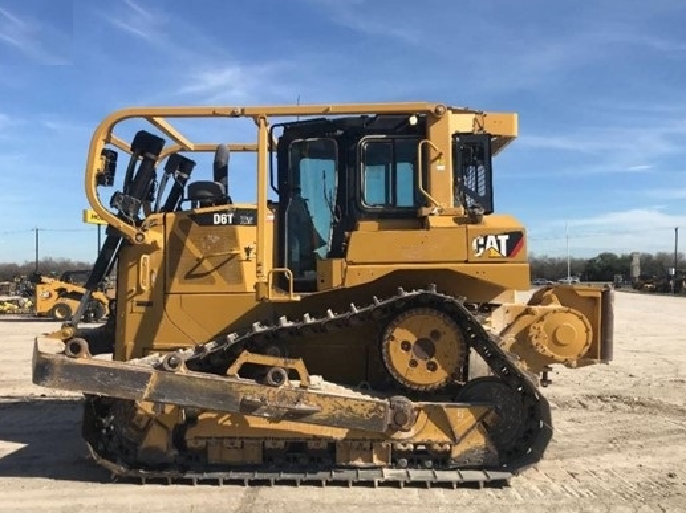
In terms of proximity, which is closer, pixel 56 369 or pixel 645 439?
pixel 56 369

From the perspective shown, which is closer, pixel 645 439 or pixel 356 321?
pixel 356 321

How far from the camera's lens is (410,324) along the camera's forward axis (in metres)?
6.43

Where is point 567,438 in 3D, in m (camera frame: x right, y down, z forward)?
(2.63, 2.13, 8.27)

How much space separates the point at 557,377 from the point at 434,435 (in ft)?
24.7

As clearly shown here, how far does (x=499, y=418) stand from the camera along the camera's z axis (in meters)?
6.46

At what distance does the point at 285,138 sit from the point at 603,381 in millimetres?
8388

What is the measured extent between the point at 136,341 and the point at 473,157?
3883 millimetres

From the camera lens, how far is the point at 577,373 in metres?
13.7

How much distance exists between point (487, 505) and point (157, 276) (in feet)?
12.6

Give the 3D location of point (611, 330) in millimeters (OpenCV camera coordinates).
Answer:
(2618, 726, 6911)

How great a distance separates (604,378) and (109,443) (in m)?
9.50

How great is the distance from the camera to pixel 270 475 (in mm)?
6277

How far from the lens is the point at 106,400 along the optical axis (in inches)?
265

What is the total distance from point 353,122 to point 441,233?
4.80 feet

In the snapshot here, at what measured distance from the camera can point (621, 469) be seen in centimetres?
694

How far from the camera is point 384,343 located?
6445 millimetres

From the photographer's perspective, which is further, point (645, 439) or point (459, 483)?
point (645, 439)

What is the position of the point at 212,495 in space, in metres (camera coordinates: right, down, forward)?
(-1.13, 2.08, 6.07)

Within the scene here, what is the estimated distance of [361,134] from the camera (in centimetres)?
702

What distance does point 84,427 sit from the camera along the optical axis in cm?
659
